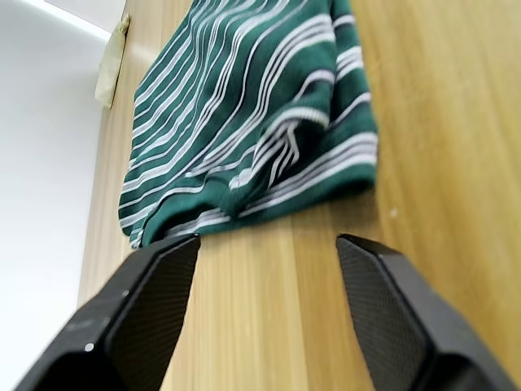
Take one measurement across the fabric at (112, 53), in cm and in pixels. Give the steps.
True size ≈ 18.7 cm
Endpoints: (102, 102), (119, 22)
Size in pixels = √((119 - 102)² + (102 - 22)²) = 82 px
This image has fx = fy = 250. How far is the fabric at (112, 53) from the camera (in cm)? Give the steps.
Depth = focal length · true size / size in pixels = 250 · 18.7 / 82 = 57.0 cm
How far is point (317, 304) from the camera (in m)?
0.11
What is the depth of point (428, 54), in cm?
9.0
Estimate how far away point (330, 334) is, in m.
0.11
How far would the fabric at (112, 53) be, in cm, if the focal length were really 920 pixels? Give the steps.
Depth = focal length · true size / size in pixels = 920 · 18.7 / 82 = 209.8 cm
